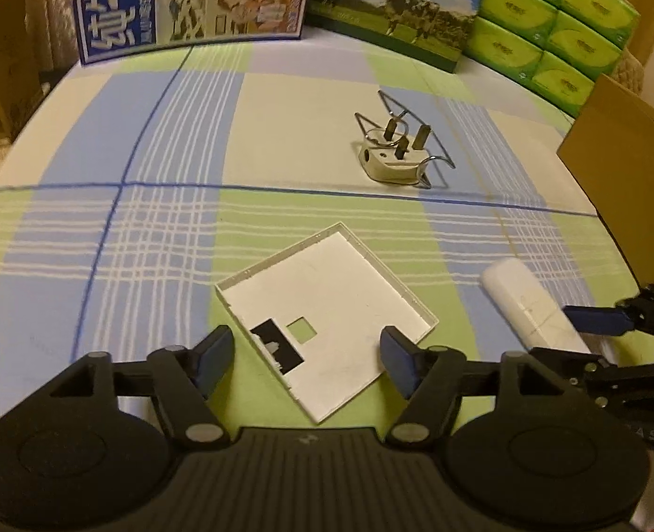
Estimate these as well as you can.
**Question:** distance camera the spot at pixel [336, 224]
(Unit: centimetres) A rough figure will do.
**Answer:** Its depth is about 22 cm.

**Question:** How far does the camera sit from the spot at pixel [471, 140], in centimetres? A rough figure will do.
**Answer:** Roughly 32 cm from the viewpoint.

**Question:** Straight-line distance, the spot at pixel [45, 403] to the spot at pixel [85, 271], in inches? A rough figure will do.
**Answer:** About 5 in, straight-line.

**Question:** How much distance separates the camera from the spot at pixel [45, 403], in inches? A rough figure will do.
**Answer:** It's about 2 in away.

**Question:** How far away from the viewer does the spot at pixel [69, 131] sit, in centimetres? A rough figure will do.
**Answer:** 22 cm or so.

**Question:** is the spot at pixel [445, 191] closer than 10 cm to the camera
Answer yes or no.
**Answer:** No

